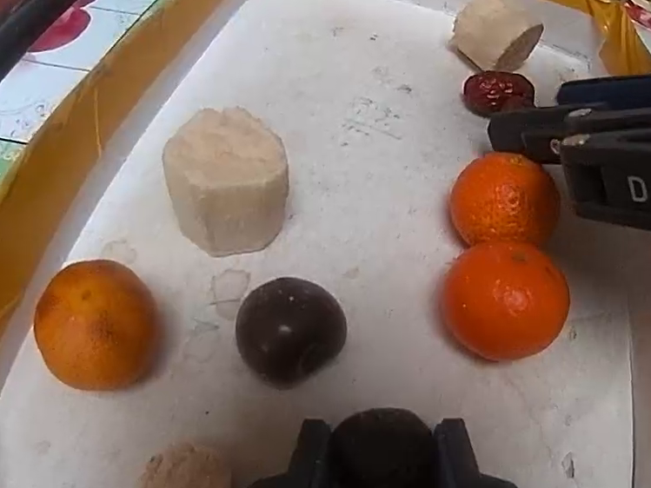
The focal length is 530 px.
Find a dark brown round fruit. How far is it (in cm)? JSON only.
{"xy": [288, 328], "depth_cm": 12.5}
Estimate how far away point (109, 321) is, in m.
0.107
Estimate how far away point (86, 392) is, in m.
0.122
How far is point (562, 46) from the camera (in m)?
0.250
